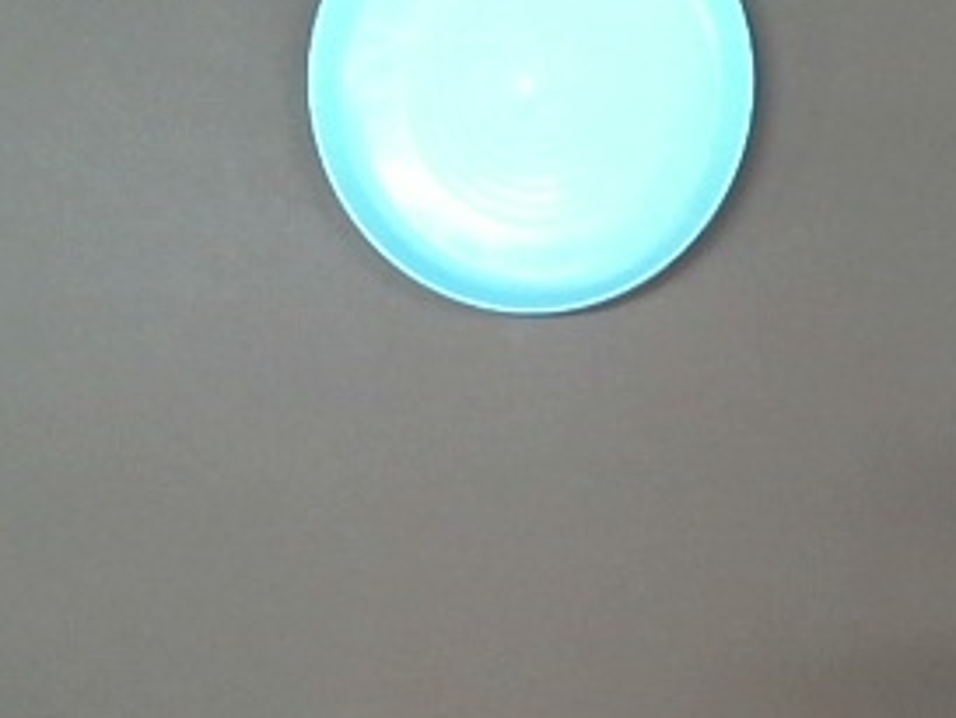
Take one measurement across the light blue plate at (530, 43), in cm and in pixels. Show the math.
Physical span ≈ 18.4 cm
Edges: (309, 82), (754, 82)
Span in the image = 754 - 309 = 445 px
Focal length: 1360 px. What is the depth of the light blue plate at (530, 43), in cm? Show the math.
Distance = focal length * physical span / span in the image = 1360 * 18.4 / 445 = 56.2 cm
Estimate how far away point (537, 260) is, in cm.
57.9
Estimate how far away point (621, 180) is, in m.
0.573
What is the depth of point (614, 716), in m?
0.619
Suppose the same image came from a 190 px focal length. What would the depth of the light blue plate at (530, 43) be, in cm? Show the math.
Distance = focal length * physical span / span in the image = 190 * 18.4 / 445 = 7.9 cm
